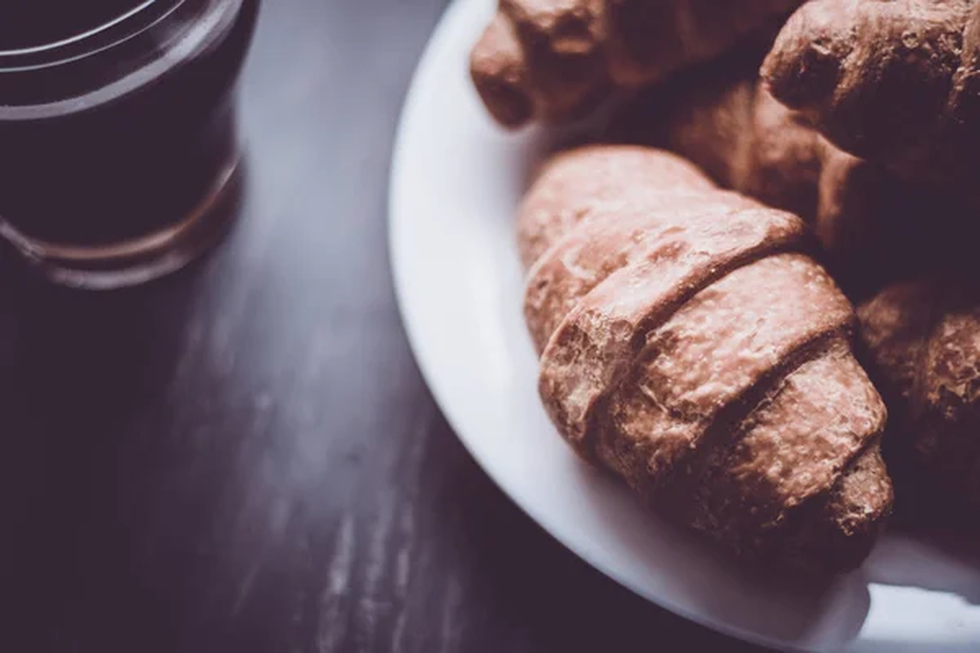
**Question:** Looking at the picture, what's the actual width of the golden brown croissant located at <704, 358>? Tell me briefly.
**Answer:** The golden brown croissant located at <704, 358>: about 0.059 meters.

